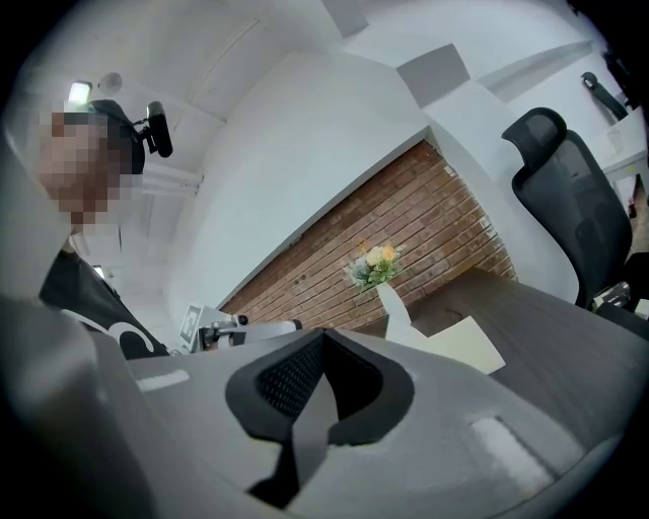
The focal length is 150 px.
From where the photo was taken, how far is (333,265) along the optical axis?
35.27 inches

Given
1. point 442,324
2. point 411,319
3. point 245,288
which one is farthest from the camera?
point 245,288

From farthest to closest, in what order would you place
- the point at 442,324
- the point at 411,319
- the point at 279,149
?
1. the point at 279,149
2. the point at 411,319
3. the point at 442,324

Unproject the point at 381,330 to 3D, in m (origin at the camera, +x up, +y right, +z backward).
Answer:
(-0.344, 0.264, -0.647)

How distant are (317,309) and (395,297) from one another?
54.7 centimetres

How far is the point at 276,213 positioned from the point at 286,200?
4.11 inches

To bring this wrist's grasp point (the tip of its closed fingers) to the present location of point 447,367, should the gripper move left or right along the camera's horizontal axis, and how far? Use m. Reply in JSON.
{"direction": "right", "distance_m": 0.063}

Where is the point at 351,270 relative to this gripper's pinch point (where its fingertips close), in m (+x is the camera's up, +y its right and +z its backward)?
(0.000, 0.112, -0.492)

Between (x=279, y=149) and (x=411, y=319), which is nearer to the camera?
(x=411, y=319)

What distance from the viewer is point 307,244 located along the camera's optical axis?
0.962 m

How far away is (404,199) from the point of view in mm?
698

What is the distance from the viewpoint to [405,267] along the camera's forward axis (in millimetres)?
719

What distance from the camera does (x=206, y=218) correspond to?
132.1cm

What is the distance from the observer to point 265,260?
98.0 centimetres

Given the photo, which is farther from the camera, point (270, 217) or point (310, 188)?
point (270, 217)

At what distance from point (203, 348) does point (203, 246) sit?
1683 millimetres

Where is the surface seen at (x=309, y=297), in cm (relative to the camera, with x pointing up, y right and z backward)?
(-26.7, -9.8, -98.4)

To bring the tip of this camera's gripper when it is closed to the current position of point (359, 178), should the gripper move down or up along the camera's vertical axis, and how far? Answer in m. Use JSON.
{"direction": "up", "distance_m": 0.427}

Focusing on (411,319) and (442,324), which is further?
(411,319)

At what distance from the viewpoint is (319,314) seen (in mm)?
958

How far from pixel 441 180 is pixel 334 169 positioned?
544 mm

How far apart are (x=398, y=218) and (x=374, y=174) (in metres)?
0.270

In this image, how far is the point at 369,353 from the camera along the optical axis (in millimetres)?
71

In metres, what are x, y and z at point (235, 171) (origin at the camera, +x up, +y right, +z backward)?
(0.704, -0.736, -1.069)

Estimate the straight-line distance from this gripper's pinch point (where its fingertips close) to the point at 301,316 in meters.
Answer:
1.003

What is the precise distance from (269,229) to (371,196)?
0.634 meters

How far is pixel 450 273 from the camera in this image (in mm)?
620
